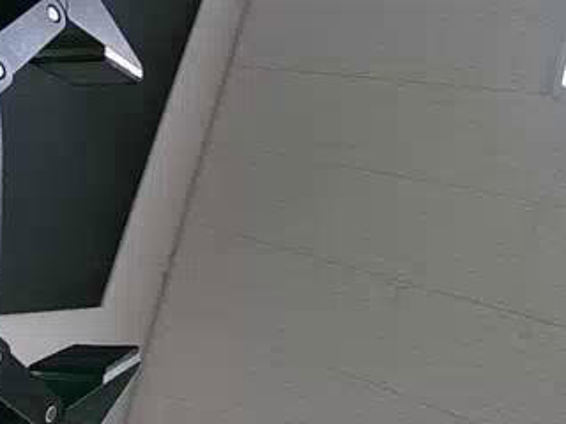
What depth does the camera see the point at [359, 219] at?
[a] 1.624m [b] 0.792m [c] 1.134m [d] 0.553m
c

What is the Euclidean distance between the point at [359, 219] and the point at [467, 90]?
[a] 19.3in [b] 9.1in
a

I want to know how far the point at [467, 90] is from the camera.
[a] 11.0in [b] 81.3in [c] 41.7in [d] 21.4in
c

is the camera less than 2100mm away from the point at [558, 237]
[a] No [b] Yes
b

